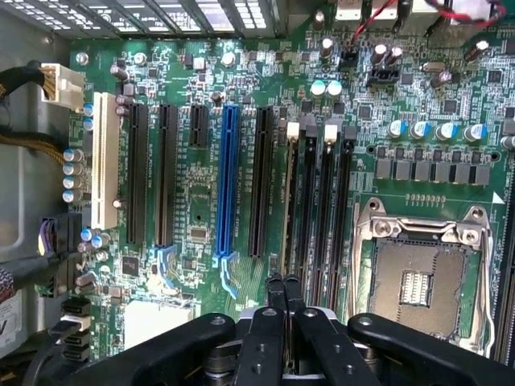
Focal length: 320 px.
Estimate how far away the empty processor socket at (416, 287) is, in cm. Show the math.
Actual span: about 4.7 cm
Edges: (374, 282), (458, 292)
Apparent span = sqrt((458 - 374)^2 + (292 - 282)^2) = 85 px
Distance from the camera = focal length * actual span / apparent span = 320 * 4.7 / 85 = 17.7 cm
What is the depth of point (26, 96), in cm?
19.0
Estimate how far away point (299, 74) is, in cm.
18.8
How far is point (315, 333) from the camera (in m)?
0.10
